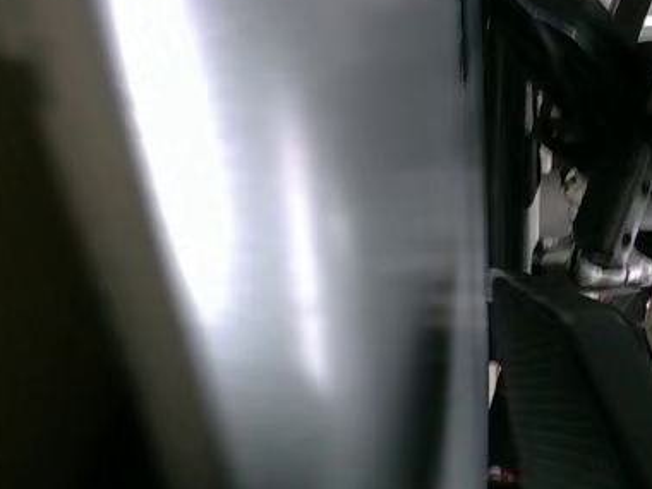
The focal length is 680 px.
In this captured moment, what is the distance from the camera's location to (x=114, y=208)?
0.061 m

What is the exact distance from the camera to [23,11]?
0.057 meters

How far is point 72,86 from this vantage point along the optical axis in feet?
0.187

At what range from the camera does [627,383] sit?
0.216 ft

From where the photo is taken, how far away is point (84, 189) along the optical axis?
0.059 metres

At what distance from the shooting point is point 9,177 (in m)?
0.058

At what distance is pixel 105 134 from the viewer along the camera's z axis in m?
0.058
